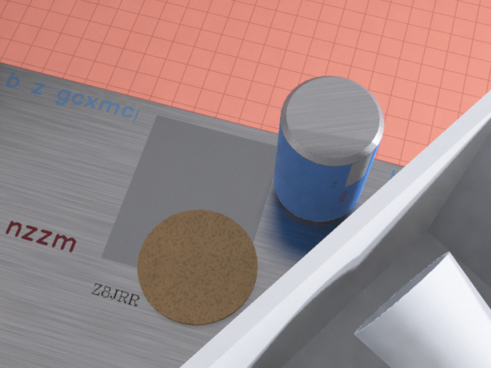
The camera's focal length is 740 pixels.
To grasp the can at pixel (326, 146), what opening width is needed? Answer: Roughly 72 mm.
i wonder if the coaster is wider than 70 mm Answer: Yes.
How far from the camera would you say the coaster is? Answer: 582 mm.
